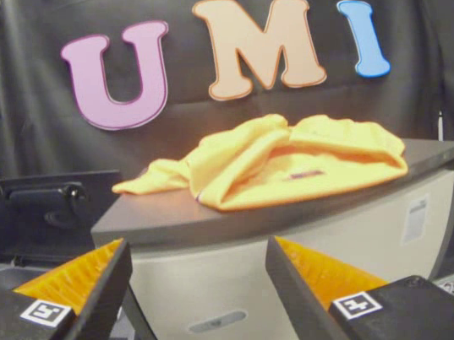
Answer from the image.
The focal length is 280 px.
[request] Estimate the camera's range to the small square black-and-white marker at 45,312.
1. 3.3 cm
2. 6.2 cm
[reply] 2.
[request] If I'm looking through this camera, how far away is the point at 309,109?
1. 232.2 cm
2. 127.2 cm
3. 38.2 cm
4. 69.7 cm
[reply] 4.
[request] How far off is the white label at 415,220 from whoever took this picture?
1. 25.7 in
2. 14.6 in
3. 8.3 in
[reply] 3.
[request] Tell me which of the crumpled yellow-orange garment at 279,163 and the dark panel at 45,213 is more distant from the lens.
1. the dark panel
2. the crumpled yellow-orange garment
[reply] 1.
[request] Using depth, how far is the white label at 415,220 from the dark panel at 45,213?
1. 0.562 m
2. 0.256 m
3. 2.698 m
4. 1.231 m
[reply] 1.
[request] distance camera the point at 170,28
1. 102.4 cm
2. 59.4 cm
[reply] 2.
